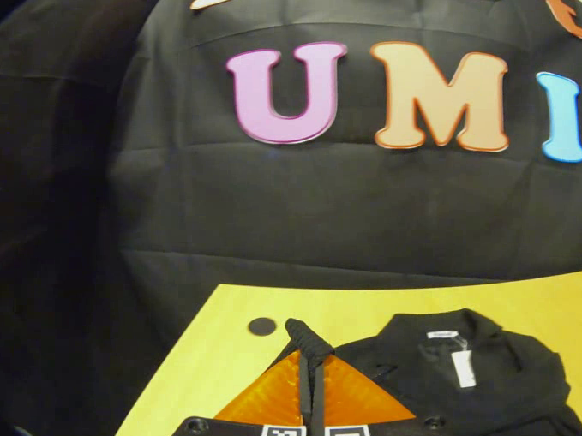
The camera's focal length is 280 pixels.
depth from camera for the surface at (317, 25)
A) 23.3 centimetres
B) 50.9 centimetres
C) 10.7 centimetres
B) 50.9 centimetres
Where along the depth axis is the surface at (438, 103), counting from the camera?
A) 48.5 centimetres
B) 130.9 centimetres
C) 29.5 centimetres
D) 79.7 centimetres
A) 48.5 centimetres
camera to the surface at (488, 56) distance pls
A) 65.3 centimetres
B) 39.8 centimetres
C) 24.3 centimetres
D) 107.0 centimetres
B) 39.8 centimetres
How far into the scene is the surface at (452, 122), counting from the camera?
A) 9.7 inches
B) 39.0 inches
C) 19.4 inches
C) 19.4 inches
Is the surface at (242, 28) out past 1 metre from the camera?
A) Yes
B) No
B) No
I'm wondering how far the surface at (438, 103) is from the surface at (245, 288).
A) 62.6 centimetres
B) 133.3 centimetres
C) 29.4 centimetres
A) 62.6 centimetres
